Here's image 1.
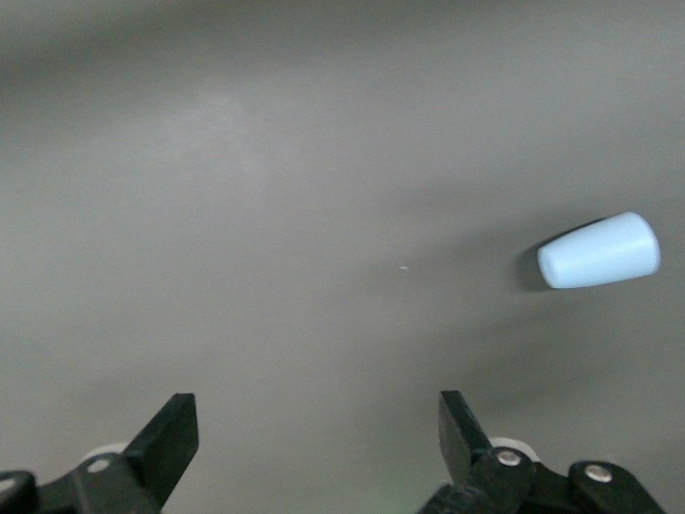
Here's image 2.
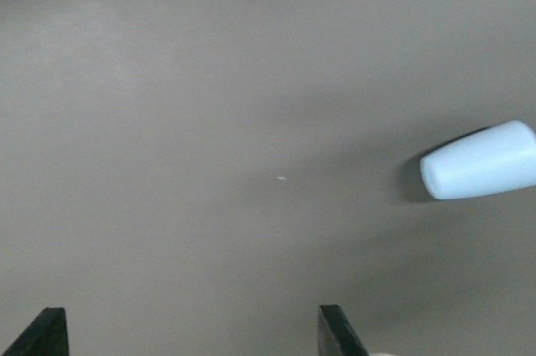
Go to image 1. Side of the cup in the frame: right.
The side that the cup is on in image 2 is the right.
